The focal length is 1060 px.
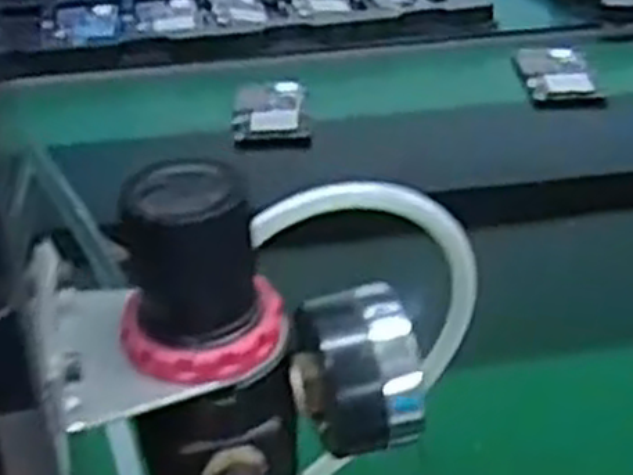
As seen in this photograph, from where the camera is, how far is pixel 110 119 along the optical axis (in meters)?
0.902

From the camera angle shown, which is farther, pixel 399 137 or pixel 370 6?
pixel 370 6

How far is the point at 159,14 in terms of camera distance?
1.134 meters

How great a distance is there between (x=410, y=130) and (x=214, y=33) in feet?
0.828

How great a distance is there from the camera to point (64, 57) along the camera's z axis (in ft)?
3.363

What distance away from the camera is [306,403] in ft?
0.843

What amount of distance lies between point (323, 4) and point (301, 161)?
283mm

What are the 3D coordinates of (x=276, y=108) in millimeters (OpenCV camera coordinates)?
(-35, -113, 951)

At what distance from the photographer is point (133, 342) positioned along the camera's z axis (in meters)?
0.230

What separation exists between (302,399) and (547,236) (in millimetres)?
574

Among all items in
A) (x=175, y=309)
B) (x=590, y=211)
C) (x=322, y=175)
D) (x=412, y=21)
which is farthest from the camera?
(x=412, y=21)

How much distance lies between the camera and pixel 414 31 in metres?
1.076

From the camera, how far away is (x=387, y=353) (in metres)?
0.248

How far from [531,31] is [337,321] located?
87.6 cm

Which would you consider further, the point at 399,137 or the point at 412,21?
the point at 412,21

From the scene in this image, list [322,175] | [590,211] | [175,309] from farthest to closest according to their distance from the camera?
[322,175] → [590,211] → [175,309]

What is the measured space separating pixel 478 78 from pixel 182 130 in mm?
288

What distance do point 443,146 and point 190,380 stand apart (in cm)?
74.3

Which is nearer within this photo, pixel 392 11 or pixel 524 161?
pixel 524 161

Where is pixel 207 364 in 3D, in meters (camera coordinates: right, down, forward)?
(-0.023, 0.027, 0.224)

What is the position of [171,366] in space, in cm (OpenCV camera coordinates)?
(-3.1, 2.7, 22.5)

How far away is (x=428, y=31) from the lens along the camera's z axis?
1.076 meters

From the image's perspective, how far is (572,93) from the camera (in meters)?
0.960
